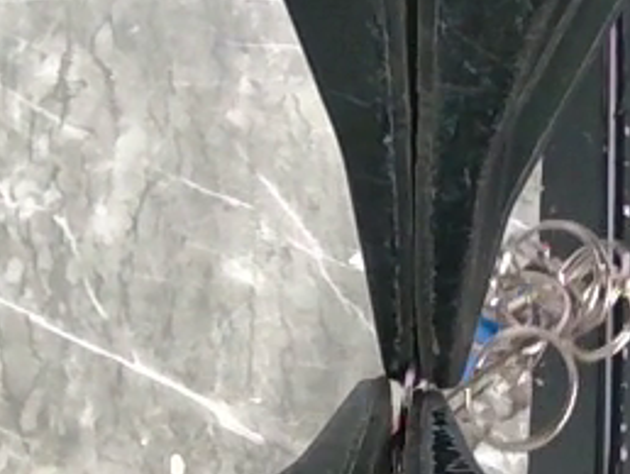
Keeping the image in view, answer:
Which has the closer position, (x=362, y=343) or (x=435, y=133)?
(x=435, y=133)

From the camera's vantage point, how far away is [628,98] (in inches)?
16.30

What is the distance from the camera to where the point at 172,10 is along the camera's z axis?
1.384ft

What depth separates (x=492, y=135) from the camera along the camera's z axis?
114 mm

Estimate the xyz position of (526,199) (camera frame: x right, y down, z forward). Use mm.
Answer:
(89, -16, 398)

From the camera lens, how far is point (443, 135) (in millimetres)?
115

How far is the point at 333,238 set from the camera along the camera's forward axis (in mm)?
392

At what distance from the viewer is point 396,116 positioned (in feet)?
0.384

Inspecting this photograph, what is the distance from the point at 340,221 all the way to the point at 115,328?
0.097 meters

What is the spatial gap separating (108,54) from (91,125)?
0.106 feet

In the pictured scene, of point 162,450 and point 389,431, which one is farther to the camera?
point 162,450

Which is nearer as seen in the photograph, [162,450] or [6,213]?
[162,450]

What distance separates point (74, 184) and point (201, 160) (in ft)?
0.165

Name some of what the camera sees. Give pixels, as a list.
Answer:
- rings [562,313]

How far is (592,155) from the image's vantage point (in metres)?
0.408

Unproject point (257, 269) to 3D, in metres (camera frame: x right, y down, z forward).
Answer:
(-0.022, 0.013, 0.386)

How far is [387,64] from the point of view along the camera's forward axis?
0.371 feet

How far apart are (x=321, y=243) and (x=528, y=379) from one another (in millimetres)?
100
